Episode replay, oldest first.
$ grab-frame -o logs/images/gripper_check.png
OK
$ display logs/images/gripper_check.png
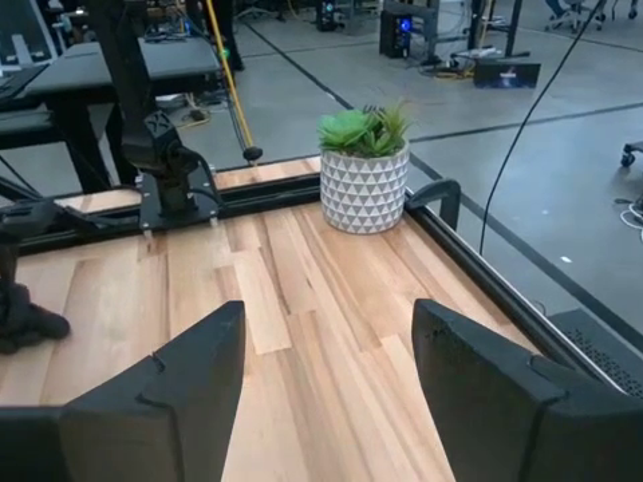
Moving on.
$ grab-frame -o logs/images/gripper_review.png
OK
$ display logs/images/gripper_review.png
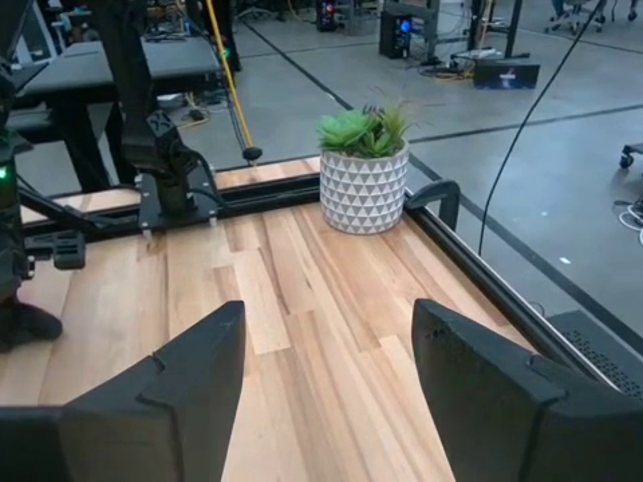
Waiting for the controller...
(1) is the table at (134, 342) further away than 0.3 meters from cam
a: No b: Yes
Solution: b
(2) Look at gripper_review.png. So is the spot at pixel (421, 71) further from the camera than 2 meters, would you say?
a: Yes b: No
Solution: a
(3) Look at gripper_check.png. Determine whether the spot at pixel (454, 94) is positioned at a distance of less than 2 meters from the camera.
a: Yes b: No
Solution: b
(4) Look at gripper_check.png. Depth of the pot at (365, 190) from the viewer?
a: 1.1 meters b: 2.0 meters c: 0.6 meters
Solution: c
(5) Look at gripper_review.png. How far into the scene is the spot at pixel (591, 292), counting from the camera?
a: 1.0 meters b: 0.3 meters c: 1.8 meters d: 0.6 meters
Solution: c
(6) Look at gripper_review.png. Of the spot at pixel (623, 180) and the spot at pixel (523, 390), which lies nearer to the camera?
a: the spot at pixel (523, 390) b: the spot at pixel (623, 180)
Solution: a
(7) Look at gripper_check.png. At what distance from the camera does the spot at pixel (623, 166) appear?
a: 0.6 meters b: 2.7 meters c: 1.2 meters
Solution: b
